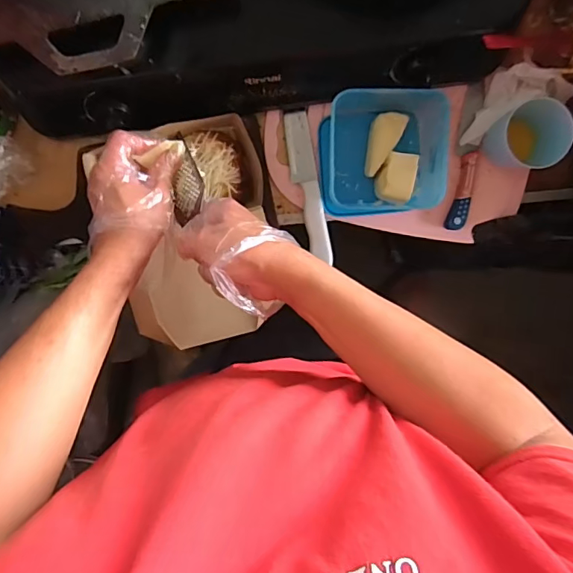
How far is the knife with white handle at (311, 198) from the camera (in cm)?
61.9
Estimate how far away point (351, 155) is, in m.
0.534
